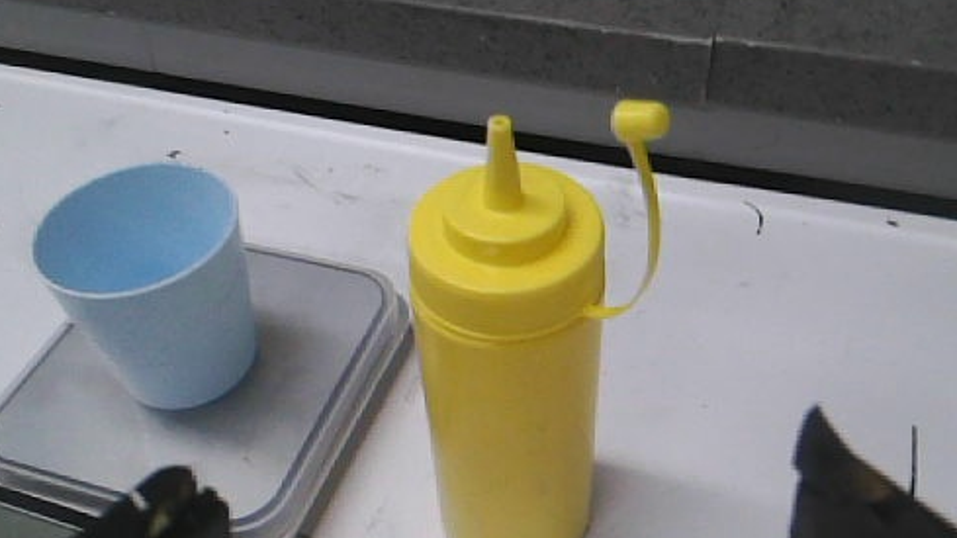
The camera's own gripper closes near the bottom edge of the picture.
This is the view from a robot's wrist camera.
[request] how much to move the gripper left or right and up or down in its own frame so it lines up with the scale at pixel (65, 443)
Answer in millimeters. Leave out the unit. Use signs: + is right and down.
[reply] -176, 137
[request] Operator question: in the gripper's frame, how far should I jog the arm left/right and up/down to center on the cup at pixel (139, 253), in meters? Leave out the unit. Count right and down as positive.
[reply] -0.147, 0.064
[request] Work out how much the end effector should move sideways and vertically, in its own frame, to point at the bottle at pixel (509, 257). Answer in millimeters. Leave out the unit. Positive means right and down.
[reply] 3, 25
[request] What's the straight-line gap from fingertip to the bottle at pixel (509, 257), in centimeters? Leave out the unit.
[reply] 16.6
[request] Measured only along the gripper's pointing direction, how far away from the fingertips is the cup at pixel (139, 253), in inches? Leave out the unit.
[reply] 10.9
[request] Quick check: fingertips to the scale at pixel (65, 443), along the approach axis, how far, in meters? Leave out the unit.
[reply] 0.248
